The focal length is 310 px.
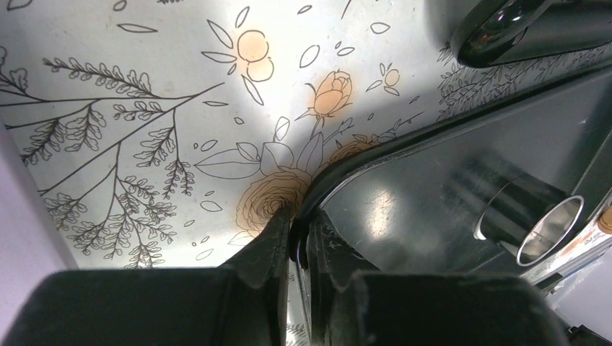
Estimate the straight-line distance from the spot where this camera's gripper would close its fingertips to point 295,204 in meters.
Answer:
0.006

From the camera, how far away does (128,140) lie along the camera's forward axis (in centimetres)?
9.9

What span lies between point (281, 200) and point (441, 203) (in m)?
0.120

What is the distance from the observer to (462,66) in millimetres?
150

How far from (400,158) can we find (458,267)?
18.1 cm

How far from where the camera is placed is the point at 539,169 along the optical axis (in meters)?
0.252

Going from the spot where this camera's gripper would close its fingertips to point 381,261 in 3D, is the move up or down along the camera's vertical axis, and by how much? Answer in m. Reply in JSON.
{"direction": "down", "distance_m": 0.039}

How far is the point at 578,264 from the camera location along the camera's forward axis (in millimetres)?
599

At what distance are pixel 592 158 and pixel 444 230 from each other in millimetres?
190

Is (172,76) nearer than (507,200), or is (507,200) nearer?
(172,76)

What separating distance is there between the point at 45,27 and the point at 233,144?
0.199ft

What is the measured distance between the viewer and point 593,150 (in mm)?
283

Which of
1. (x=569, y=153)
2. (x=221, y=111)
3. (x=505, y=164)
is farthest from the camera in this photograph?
(x=569, y=153)

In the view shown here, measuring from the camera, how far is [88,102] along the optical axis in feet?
0.291

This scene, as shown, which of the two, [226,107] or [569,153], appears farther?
[569,153]

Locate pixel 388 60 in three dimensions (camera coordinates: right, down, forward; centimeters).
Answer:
(3.4, -4.8, 12.8)

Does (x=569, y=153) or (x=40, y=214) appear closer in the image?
(x=40, y=214)

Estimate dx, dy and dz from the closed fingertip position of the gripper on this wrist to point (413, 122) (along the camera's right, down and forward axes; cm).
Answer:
(5.6, -4.6, 0.7)

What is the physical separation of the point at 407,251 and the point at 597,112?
191mm

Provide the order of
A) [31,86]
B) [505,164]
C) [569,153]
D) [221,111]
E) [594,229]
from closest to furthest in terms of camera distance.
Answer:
1. [31,86]
2. [221,111]
3. [505,164]
4. [569,153]
5. [594,229]

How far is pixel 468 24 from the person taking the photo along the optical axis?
11.1cm

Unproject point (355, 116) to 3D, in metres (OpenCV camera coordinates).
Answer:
(0.021, -0.026, 0.137)

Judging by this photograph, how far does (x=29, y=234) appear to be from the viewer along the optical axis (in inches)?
3.89

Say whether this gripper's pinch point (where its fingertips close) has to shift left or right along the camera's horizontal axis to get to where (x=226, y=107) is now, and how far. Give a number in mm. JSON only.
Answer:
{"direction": "left", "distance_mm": 26}

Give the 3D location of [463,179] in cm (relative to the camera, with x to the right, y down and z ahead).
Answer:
(10.3, 0.2, 20.4)

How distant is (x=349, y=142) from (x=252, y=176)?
47 mm

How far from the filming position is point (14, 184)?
0.089 metres
